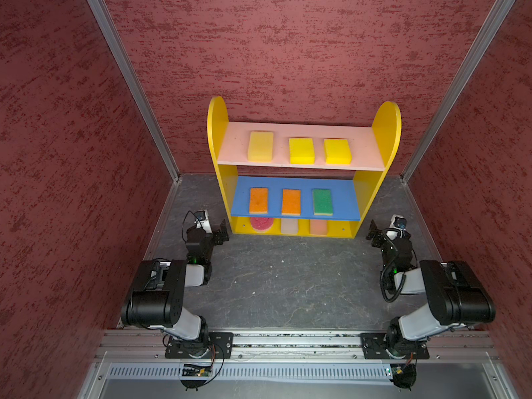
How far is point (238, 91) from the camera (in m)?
0.928
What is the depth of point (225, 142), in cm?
76.6
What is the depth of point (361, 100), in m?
0.958
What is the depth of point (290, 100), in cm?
95.2
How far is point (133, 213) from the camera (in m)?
0.915
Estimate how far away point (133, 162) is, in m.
0.922
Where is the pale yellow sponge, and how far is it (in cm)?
(260, 150), 69.9 cm
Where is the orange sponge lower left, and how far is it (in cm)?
(290, 205), 91.4 cm
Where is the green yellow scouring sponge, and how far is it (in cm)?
(323, 199), 93.8 cm
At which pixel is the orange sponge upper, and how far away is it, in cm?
(258, 197), 94.2 cm
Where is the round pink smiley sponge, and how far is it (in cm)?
(259, 223), 99.7 cm
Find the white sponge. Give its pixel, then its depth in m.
(290, 226), 1.001 m
